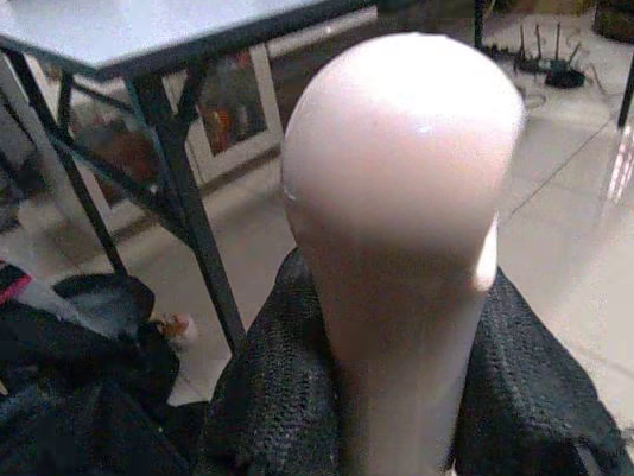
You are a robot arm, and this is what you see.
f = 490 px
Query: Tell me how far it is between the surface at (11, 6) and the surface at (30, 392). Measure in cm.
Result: approx. 59.7 centimetres
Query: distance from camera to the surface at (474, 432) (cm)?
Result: approx. 6.7 centimetres
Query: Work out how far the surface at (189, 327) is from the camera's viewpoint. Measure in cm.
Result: approx. 99.8 centimetres
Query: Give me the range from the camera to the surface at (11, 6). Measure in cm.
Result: approx. 79.1 centimetres
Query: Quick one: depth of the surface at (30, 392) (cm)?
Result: approx. 69.9 centimetres
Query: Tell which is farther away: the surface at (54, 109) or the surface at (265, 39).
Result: the surface at (54, 109)
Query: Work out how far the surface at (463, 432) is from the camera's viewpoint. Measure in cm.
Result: approx. 7.0 centimetres
